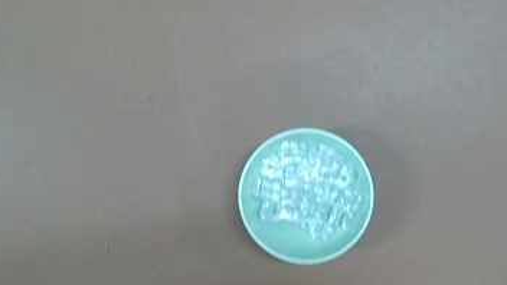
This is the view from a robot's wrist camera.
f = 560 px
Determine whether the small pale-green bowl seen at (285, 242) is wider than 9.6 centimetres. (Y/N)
Y

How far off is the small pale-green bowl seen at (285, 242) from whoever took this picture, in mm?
Looks like 581 millimetres.

